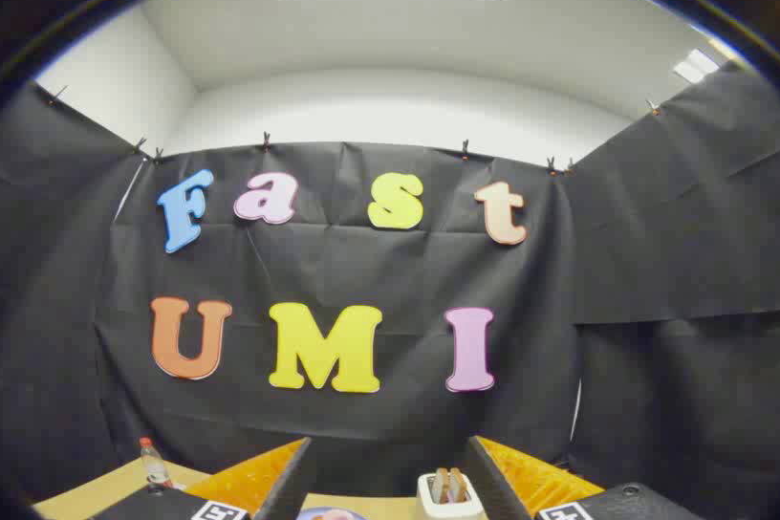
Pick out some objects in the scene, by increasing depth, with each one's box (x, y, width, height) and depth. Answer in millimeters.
colorful foam letter: [151, 297, 81, 82]; 834 mm
colorful foam letter: [157, 169, 57, 84]; 914 mm
colorful foam letter: [269, 303, 113, 90]; 919 mm
black curtain: [97, 143, 480, 352]; 961 mm
colorful foam letter: [233, 172, 64, 53]; 970 mm
colorful foam letter: [444, 308, 50, 84]; 971 mm
colorful foam letter: [368, 172, 55, 57]; 1025 mm
colorful foam letter: [474, 182, 53, 64]; 1063 mm

